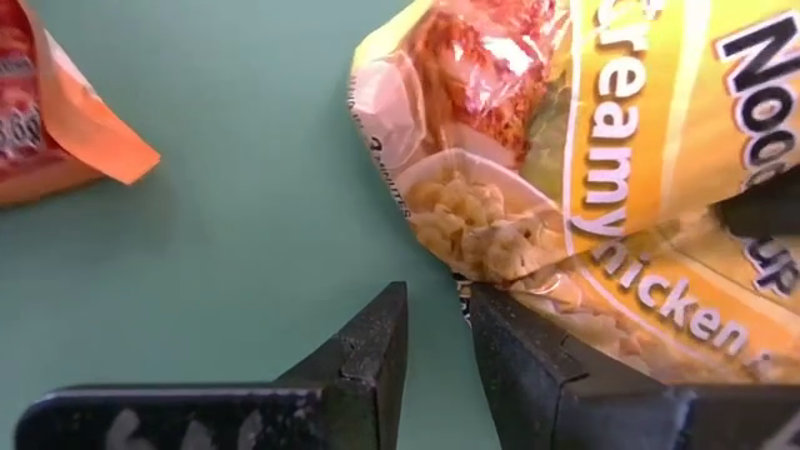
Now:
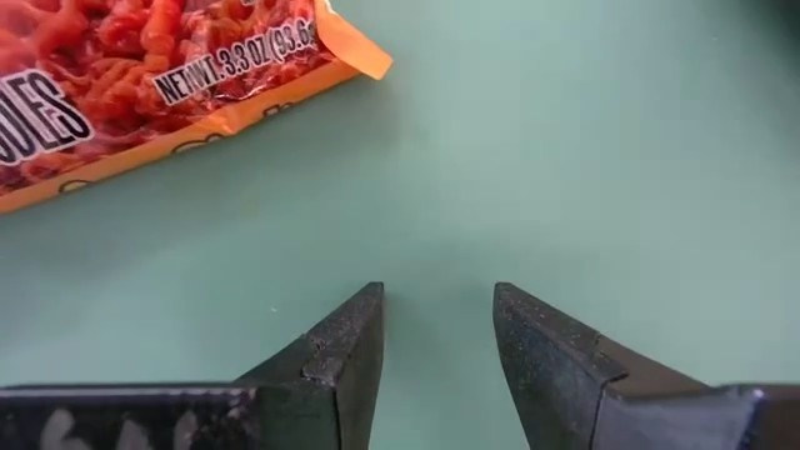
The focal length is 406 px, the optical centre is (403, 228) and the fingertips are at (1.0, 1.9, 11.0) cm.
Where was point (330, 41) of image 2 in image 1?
[64, 136]
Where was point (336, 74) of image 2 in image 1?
[74, 175]
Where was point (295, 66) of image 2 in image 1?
[8, 166]
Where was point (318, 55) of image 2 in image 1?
[45, 153]
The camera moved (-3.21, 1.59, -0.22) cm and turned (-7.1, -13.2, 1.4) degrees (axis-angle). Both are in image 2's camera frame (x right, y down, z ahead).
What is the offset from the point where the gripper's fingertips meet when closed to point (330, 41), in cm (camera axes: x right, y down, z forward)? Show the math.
Same point in image 1: (64, 136)
Lens distortion: small
Corrected for the turn = (64, 136) rotated by (7.1, 13.2, -1.4) degrees = (189, 105)
Disparity in x = 189 - 330 = -141 px
Pixels from centre = 189 - 403 = -214 px
Depth = (focal length * move right - pixels from centre * move ahead) / disparity = (406 * (-3.21) - (-214) * (-0.22)) / (-141) = (-1303.26 - 47.08) / (-141) = -1350.34 / (-141) = 9.6 cm
Right of the camera = (x - centre x) * depth / focal length = (330 - 403) * 9.6 / 406 = -1.7 cm
Down from the camera = (y - centre y) * depth / focal length = (41 - 228) * 9.6 / 406 = -4.4 cm
Offset = (right, down, depth) - fingertips = (-1.7, -4.4, 9.6) - (1.0, 1.9, 11.0) = (-2.7, -6.3, -1.4) cm
Would closing now pinch that exact spot? no
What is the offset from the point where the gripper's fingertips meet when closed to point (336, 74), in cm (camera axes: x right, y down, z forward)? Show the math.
Same point in image 1: (74, 175)
Lens distortion: small
Corrected for the turn = (74, 175) rotated by (7.1, 13.2, -1.4) degrees = (200, 140)
Disparity in x = 200 - 336 = -136 px
Pixels from centre = 200 - 403 = -203 px
Depth = (focal length * move right - pixels from centre * move ahead) / disparity = (406 * (-3.21) - (-203) * (-0.22)) / (-136) = (-1303.26 - 44.66) / (-136) = -1347.92 / (-136) = 9.9 cm
Right of the camera = (x - centre x) * depth / focal length = (336 - 403) * 9.9 / 406 = -1.6 cm
Down from the camera = (y - centre y) * depth / focal length = (74 - 228) * 9.9 / 406 = -3.8 cm
Offset = (right, down, depth) - fingertips = (-1.6, -3.8, 9.9) - (1.0, 1.9, 11.0) = (-2.6, -5.7, -1.1) cm
Would closing now pinch that exact spot? no
